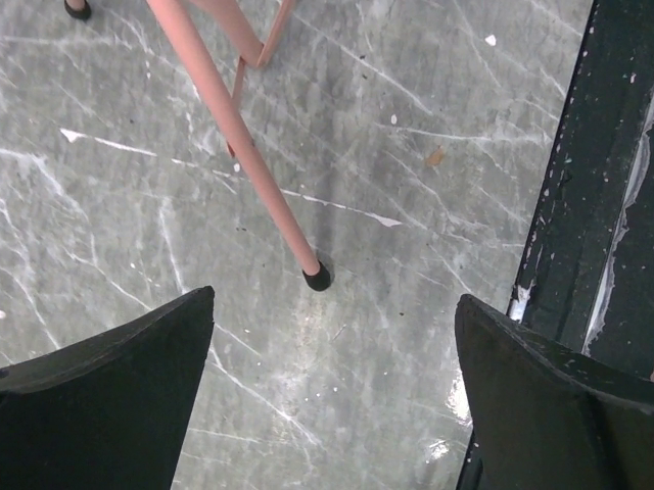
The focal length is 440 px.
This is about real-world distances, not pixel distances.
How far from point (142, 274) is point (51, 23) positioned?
0.254 meters

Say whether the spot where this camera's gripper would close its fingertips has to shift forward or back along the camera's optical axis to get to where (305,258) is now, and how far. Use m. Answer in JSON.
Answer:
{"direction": "forward", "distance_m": 0.181}

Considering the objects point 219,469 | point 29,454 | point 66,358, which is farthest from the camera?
point 219,469

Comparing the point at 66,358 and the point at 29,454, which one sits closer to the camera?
the point at 29,454

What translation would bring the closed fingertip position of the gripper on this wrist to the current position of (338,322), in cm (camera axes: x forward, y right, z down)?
(22.4, 0.8, 4.7)

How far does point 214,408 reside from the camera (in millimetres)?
384

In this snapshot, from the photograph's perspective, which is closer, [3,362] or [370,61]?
[370,61]

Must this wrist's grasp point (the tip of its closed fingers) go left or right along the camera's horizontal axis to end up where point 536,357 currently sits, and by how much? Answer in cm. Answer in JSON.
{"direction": "right", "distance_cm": 4.0}

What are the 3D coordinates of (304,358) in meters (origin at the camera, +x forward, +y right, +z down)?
(0.376, -0.019, 0.097)

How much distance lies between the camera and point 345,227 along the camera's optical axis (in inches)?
14.83

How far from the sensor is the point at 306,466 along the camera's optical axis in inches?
14.58

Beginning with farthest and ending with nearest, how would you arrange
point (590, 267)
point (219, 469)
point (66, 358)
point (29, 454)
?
point (219, 469) → point (590, 267) → point (66, 358) → point (29, 454)

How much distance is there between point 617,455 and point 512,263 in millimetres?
320

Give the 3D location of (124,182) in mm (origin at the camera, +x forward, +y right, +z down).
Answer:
(408, -183, -57)

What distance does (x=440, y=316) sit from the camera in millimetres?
361

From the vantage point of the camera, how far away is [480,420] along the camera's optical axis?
4.60 inches

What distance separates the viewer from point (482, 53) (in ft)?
1.207

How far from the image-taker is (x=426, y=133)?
1.218ft

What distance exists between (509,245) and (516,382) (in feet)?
0.948

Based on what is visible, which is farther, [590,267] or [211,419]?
[211,419]

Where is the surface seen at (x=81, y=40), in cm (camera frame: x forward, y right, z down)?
(42.2, -22.9, -19.1)

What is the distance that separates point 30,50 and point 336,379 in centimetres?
41.7

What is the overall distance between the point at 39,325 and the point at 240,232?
0.674ft

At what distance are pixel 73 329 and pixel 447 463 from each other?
34.7cm

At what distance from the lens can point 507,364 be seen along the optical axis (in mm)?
97

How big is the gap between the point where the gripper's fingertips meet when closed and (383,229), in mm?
230

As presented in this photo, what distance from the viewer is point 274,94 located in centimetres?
39.2
